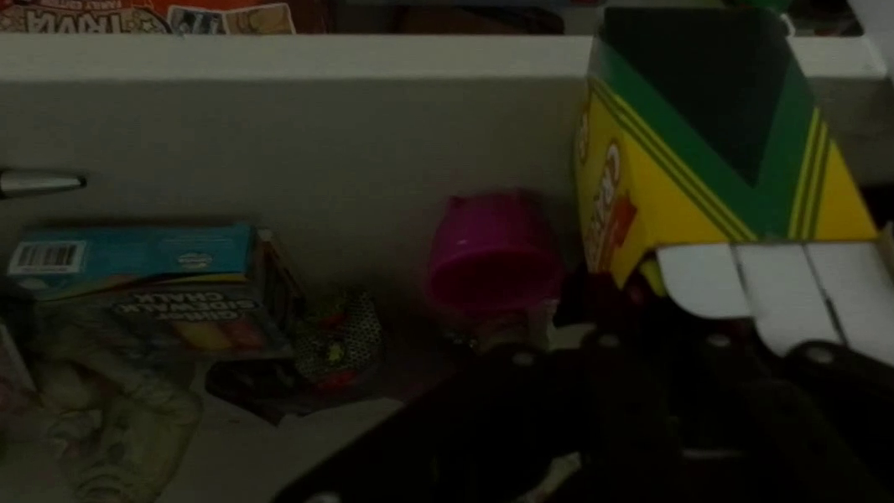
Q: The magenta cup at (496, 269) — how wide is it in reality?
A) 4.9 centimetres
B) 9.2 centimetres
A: A
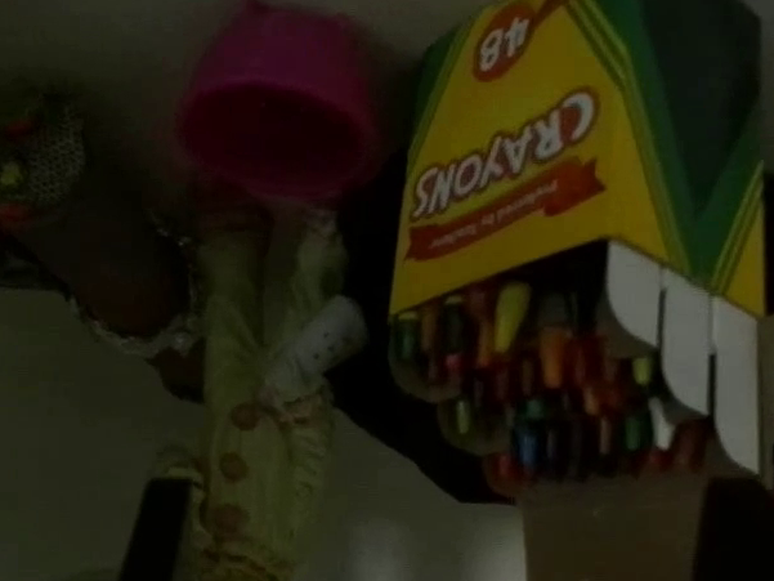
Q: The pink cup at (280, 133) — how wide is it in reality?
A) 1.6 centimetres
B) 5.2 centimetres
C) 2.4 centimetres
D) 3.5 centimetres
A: B
